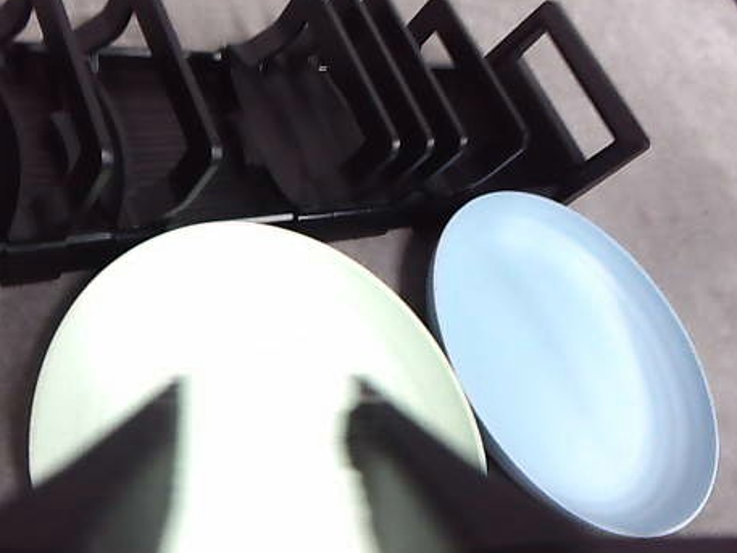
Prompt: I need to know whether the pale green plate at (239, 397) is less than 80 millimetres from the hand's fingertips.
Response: no

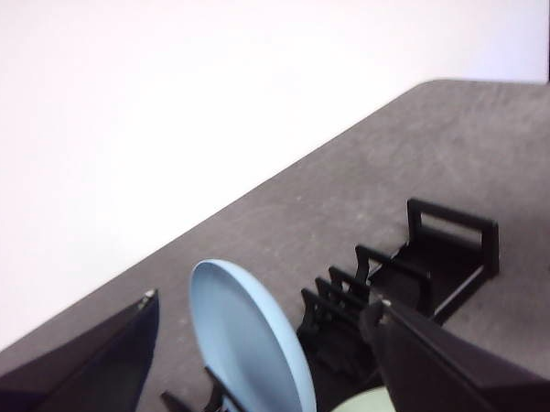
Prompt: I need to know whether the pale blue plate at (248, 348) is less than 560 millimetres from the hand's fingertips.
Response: yes

